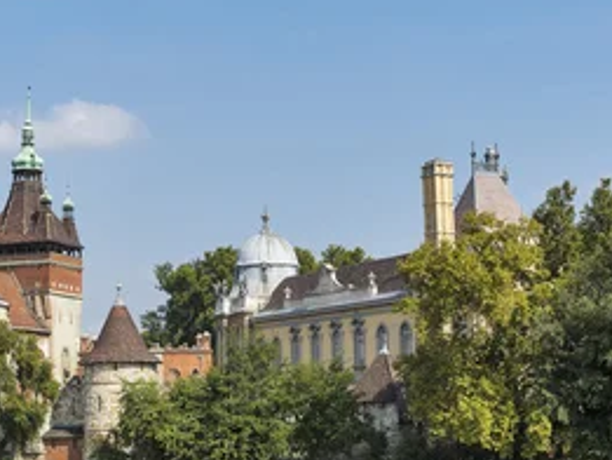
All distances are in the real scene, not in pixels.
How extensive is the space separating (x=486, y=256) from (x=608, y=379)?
7.90 metres

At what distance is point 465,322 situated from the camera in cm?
6078

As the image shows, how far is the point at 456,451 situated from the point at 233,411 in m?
10.7

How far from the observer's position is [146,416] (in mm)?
66387

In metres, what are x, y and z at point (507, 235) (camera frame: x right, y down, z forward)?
(8.70, 0.26, 60.96)

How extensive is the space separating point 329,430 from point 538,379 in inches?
519

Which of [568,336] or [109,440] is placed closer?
[568,336]

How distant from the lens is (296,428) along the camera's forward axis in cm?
6684

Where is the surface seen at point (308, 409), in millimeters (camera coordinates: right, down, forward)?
(111, 8606, 67135)

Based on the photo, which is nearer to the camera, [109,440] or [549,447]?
[549,447]

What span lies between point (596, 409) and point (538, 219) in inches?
591

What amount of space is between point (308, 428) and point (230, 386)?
422cm

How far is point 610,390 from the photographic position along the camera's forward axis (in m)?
55.7

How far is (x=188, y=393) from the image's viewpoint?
222ft

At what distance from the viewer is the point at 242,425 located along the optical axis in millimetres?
65126

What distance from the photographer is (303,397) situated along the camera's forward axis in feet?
219

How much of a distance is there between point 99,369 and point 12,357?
6.72 meters

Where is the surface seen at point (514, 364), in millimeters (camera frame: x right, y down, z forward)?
(8783, 5686, 59344)

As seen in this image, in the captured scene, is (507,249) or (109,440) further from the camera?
(109,440)

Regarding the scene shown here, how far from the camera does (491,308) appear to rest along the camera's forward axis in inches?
2341

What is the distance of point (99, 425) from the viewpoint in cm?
7175
